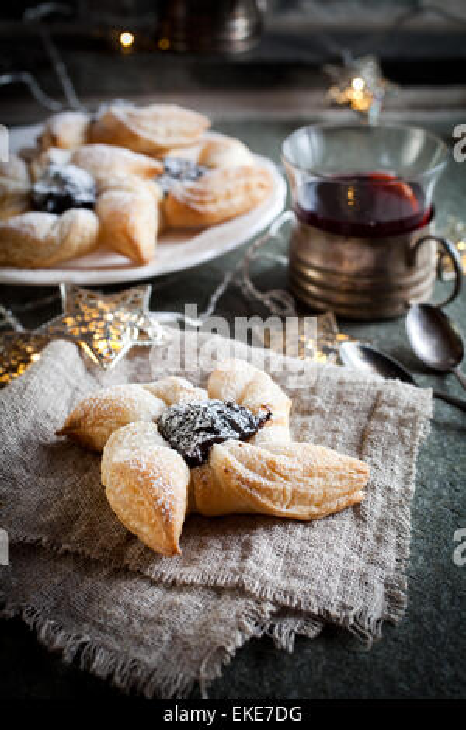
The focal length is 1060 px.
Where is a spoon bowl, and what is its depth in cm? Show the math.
Position in the image: (373, 361)
Endpoints: (340, 347), (413, 379)
Size in pixels = √((413 - 340)² + (379 - 347)²) = 80 px
Physical size ≈ 3.5 cm
Depth = focal length × physical size / size in pixels = 1060 × 3.5 / 80 = 46.4 cm
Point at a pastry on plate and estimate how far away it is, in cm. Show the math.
Position in the image: (207, 454)
Endpoints: (58, 432), (365, 476)
Size in pixels = √((365 - 58)² + (476 - 432)²) = 310 px
Physical size ≈ 11.1 cm
Depth = focal length × physical size / size in pixels = 1060 × 11.1 / 310 = 38.0 cm
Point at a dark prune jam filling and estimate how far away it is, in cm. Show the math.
Position in the image: (207, 426)
Endpoints: (162, 434), (269, 417)
Size in pixels = √((269 - 162)² + (434 - 417)²) = 108 px
Physical size ≈ 3.9 cm
Depth = focal length × physical size / size in pixels = 1060 × 3.9 / 108 = 38.3 cm
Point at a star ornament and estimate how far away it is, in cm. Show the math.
Position in the image: (104, 322)
Endpoints: (39, 328), (160, 326)
Size in pixels = √((160 - 39)² + (328 - 326)²) = 121 px
Physical size ≈ 5.2 cm
Depth = focal length × physical size / size in pixels = 1060 × 5.2 / 121 = 45.6 cm
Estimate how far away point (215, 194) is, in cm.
52.5
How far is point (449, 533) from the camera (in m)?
0.388
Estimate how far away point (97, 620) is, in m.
0.354
